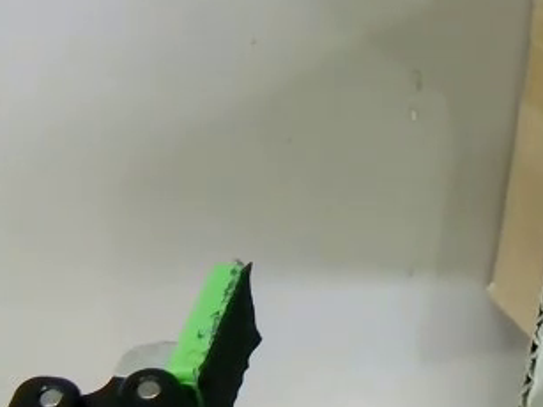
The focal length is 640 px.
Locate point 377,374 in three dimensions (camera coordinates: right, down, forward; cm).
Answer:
(5.1, 8.7, 31.5)

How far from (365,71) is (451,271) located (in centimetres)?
10.7

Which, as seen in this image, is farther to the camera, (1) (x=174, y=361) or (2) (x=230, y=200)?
(2) (x=230, y=200)

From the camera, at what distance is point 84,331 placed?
291 mm

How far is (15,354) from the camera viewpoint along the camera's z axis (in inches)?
11.48

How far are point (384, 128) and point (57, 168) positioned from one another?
14.3 cm

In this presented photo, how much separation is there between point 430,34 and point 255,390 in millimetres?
188

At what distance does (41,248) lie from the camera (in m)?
0.277

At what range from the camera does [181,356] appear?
0.119 metres

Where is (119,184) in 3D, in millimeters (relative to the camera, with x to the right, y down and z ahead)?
(-65, -7, 272)

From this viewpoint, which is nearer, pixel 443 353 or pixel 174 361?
pixel 174 361

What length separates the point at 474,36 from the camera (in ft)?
0.875

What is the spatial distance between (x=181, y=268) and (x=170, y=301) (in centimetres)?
1.7

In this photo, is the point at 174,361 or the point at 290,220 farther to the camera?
the point at 290,220

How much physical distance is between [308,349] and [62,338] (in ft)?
0.384

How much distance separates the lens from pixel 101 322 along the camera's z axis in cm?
29.0

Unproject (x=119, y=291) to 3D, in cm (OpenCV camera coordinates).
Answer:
(-6.9, 4.0, 28.6)

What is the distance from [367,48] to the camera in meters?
0.264

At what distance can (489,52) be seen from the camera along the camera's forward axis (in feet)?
0.885

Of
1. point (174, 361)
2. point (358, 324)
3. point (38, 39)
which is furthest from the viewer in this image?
point (358, 324)

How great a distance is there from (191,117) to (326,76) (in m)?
0.059

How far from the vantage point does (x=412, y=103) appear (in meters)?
0.274

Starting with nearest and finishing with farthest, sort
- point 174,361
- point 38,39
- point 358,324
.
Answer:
1. point 174,361
2. point 38,39
3. point 358,324
